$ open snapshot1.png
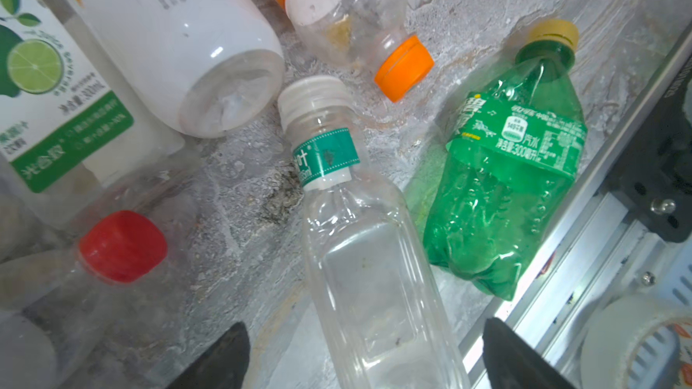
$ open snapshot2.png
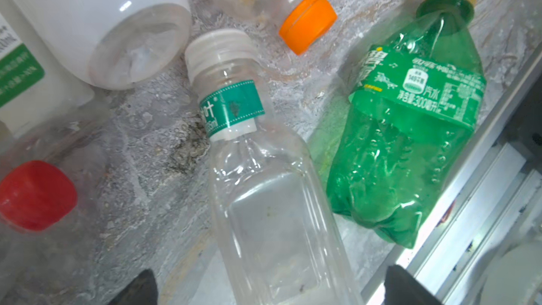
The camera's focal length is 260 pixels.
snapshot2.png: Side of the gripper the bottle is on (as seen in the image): right
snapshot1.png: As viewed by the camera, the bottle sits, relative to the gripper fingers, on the right.
